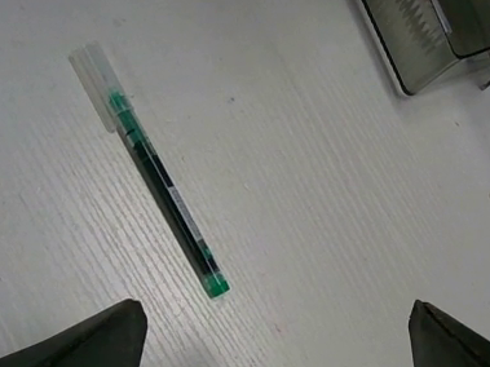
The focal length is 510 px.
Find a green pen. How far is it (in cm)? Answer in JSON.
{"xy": [92, 66], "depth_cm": 25.3}
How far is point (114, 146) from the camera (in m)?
0.251
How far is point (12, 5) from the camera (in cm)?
24.5
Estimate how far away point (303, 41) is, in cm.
30.8
